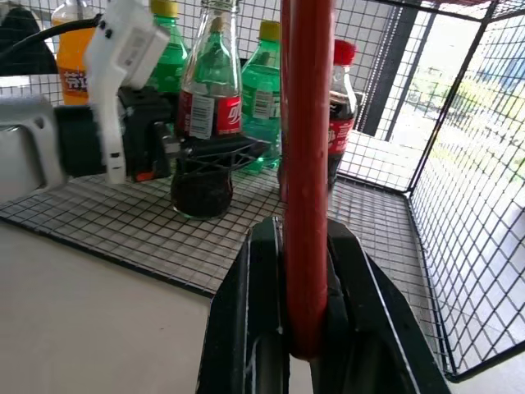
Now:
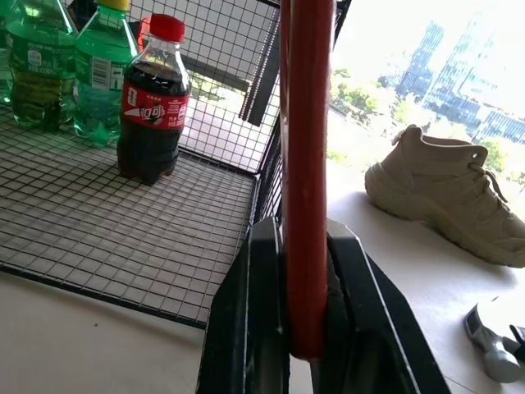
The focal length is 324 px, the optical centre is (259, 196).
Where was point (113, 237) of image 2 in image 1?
hidden
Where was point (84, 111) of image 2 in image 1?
hidden
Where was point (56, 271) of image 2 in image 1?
hidden
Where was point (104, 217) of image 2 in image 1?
hidden
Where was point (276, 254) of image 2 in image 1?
on the gripper
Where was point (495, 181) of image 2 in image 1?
out of view
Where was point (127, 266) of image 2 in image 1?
hidden
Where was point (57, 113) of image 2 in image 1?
hidden
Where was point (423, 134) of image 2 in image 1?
out of view
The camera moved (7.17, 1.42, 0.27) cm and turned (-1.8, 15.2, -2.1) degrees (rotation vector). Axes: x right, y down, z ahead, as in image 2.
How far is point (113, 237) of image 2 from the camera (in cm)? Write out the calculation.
In image 1: hidden, so can't triangulate
Estimated depth ≈ 23.8 cm
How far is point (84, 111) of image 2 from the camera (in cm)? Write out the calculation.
In image 1: hidden, so can't triangulate
Estimated depth ≈ 31.9 cm
